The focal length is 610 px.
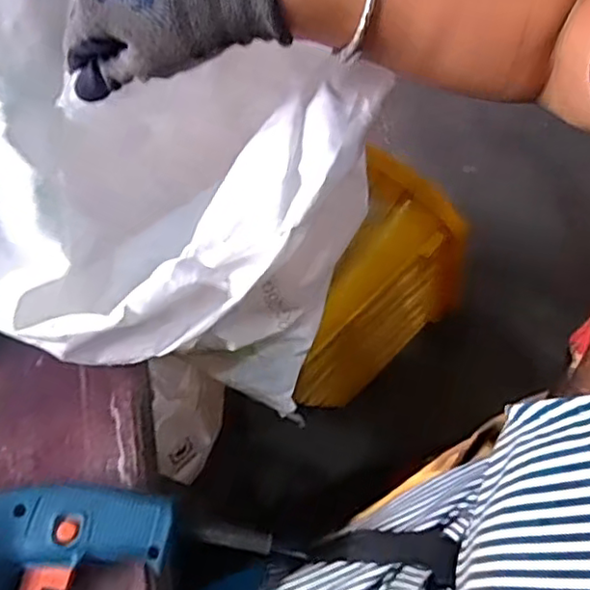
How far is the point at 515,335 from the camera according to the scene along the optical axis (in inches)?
47.30

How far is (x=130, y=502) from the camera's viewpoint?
0.452 metres

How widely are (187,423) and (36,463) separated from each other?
0.864 ft

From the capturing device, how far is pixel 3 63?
0.405m

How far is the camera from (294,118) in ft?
1.341

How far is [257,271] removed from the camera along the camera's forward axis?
41.6 cm

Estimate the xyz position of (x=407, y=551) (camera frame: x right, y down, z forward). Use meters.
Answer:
(0.083, 0.177, 0.467)

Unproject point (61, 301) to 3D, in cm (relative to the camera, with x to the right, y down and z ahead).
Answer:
(-16.1, -0.1, 44.8)

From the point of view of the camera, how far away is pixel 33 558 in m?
0.438

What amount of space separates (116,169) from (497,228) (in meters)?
1.136

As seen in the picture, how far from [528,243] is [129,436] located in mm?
1132

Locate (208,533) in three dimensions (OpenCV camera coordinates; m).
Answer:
(-0.057, 0.159, 0.465)

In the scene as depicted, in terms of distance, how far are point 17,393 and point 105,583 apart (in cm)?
15.3

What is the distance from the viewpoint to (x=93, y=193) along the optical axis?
46.3 centimetres

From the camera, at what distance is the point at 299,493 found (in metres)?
1.097

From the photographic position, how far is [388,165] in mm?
628
